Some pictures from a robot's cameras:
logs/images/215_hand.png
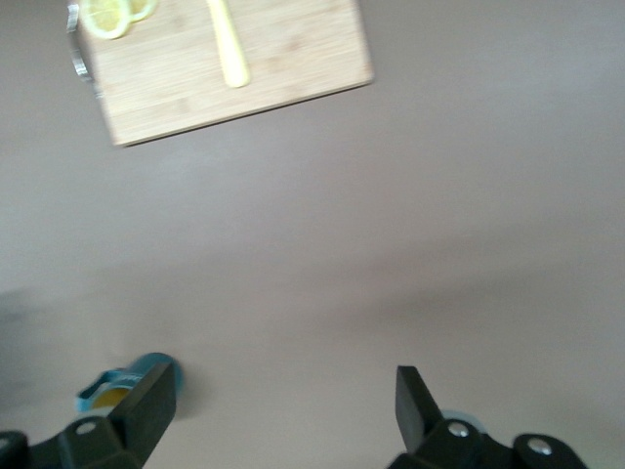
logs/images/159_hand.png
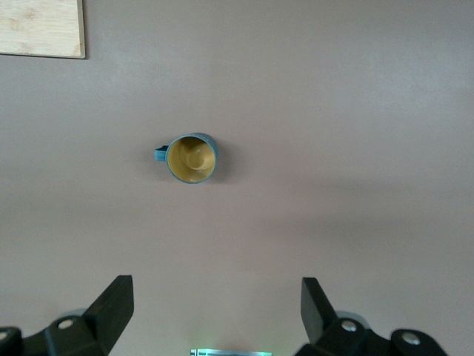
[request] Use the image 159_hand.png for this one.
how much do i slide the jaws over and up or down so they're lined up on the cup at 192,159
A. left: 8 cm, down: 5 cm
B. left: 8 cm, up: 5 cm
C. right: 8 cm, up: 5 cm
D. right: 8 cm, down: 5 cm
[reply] B
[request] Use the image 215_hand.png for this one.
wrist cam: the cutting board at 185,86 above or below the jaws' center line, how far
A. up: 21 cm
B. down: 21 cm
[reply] A
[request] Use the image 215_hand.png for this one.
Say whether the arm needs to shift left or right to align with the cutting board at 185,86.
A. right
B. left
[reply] B
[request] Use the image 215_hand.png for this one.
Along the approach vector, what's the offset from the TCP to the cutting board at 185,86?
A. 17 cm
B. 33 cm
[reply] B
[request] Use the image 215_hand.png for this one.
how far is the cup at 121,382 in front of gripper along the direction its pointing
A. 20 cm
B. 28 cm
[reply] B
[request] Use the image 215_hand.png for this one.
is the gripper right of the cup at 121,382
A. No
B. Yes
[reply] B
